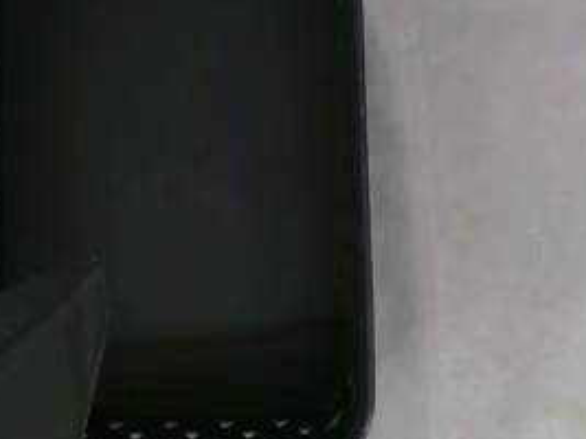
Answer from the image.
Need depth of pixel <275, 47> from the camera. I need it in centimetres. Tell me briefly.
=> Pixel <275, 47> lies at roughly 29.4 cm from the camera.
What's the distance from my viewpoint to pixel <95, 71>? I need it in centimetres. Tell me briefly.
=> The estimated depth of pixel <95, 71> from the camera is 29.9 cm.
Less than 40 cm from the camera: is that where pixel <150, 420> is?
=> yes
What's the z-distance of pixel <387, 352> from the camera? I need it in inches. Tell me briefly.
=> In camera coordinates, pixel <387, 352> has a depth of 11.6 in.
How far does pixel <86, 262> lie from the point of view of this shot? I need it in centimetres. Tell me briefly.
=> The estimated depth of pixel <86, 262> from the camera is 30.1 cm.
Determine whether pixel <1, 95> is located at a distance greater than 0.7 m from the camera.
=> no
